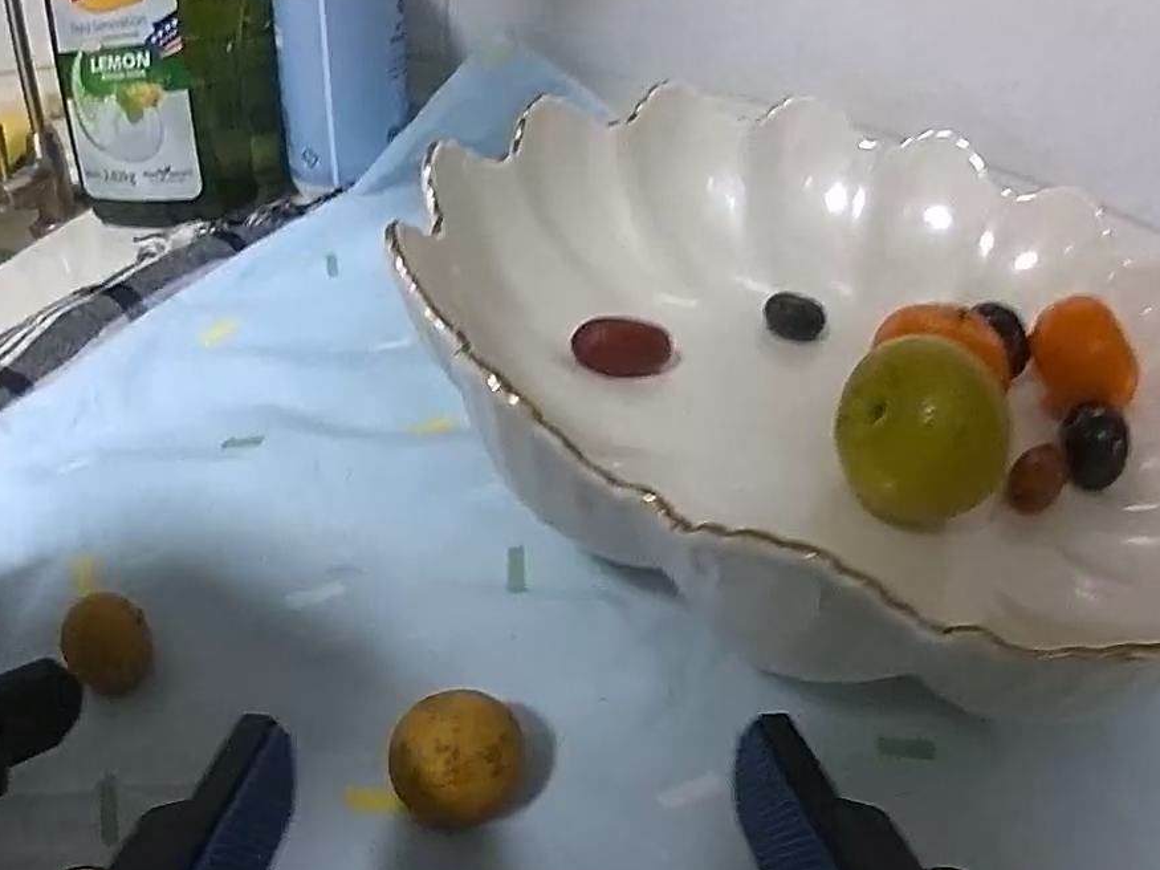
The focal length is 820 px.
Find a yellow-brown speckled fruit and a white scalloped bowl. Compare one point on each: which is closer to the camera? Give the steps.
Yellow-brown speckled fruit: pixel (454, 760), depth ~ 14.5 cm
White scalloped bowl: pixel (704, 472), depth ~ 22.1 cm
Compare the depths: 14.5 < 22.1
Closer: yellow-brown speckled fruit
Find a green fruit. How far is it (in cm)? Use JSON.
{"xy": [918, 425], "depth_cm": 18.4}
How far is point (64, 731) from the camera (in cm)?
13.4
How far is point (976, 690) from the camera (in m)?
0.129
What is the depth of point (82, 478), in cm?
21.9
